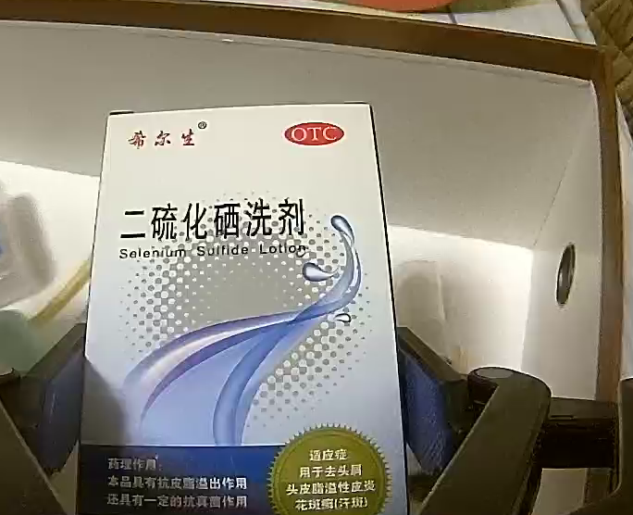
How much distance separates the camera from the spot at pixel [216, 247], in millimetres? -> about 132 mm
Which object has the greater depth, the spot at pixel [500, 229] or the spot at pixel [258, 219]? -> the spot at pixel [500, 229]
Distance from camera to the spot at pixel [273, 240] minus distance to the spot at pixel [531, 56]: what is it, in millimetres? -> about -64 mm
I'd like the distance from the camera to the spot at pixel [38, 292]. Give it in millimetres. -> about 295 mm
